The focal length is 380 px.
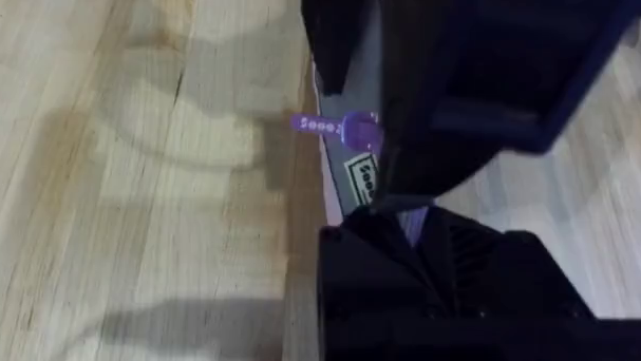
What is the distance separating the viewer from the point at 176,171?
0.262m

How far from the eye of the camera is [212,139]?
275 mm

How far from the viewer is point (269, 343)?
0.230 meters

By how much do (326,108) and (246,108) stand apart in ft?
0.249

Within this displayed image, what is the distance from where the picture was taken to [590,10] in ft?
0.210

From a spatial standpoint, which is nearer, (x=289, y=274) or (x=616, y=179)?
(x=289, y=274)

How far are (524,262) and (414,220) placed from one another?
0.151ft

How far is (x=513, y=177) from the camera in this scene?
299 mm

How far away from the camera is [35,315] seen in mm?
217

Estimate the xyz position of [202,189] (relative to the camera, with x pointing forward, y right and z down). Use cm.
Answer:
(26.0, -8.1, 0.6)

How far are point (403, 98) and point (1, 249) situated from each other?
0.863 ft

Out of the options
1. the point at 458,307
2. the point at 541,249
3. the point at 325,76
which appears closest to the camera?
the point at 458,307

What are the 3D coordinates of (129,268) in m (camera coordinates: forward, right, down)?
(0.234, -0.118, 0.054)

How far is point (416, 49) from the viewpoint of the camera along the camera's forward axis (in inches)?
2.94

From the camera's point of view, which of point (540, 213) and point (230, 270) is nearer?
point (230, 270)

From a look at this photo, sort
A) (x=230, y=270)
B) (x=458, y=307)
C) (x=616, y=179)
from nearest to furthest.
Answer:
(x=458, y=307), (x=230, y=270), (x=616, y=179)

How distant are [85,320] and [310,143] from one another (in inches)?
7.17

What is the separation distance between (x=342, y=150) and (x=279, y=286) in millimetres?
95

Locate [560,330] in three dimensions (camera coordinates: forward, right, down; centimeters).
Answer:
(10.4, 6.4, 4.0)

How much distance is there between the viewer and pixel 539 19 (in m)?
0.065

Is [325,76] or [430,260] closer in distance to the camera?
[430,260]

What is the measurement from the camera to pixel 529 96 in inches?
2.99

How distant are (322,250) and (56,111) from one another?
0.233m
